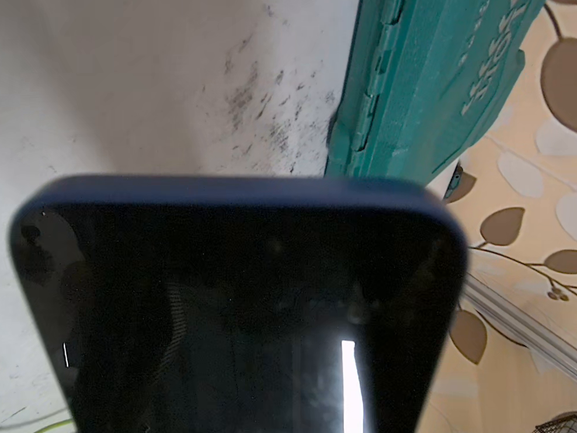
Measured from the camera, point (505,216) is 67.6 cm away.
Comparing how far point (337,430) and point (496,96) are from the camera, the nearer is point (337,430).
Ranking point (128,73) and point (466,135) by depth, the farther comes out as point (466,135).
Point (27,124) lies at roughly 12.2 cm from the camera.
Point (11,71) has a depth from the camera of 11.1 cm.
